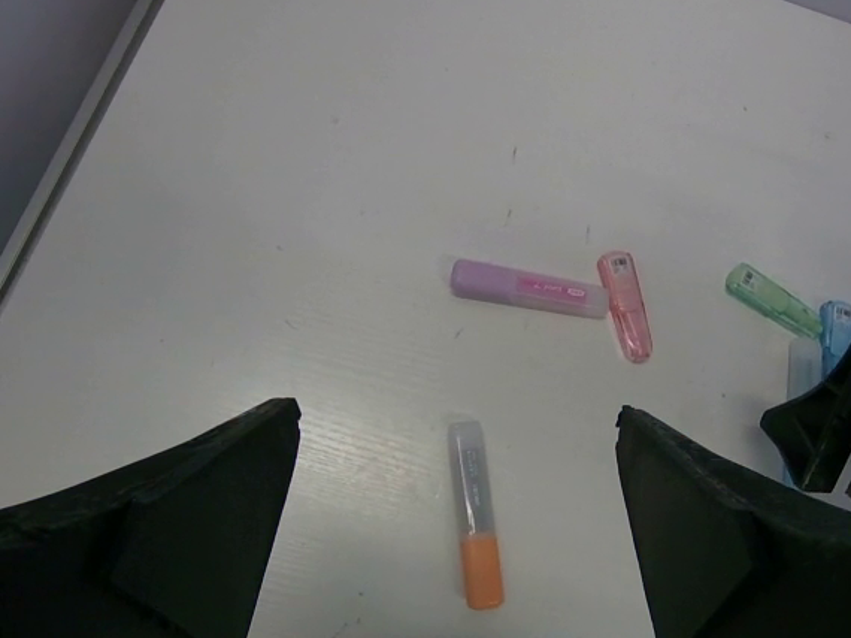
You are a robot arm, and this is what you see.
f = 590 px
Does the end effector need a leftward or rightward shift to align with the green marker at (748, 284)? Reply in plain English.
Right, judging by the image.
How far is the pink marker at (475, 281) in front of your fingers, counting only the gripper's forward direction? Reply in plain English.
21.9cm forward.
Does the TCP fall short of the green marker at (748, 284) after 10cm along its heading?
yes
Question for the scene: gripper goes 7.5cm ahead in its facing direction — is the orange marker at (466, 441) still beyond it?
yes
